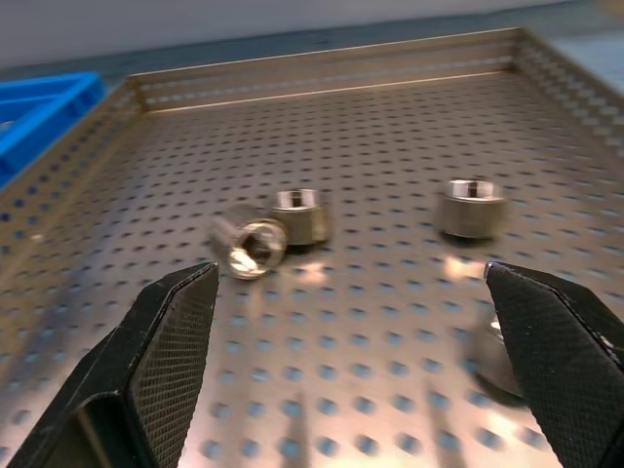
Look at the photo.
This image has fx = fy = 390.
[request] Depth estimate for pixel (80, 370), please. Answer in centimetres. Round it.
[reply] 6 centimetres
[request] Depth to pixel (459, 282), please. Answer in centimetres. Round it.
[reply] 20 centimetres
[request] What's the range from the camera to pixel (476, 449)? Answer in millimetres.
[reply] 139 millimetres
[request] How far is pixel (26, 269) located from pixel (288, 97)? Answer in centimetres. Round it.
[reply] 29 centimetres
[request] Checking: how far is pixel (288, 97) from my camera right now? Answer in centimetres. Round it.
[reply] 42 centimetres
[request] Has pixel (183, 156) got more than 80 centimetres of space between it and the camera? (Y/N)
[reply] N
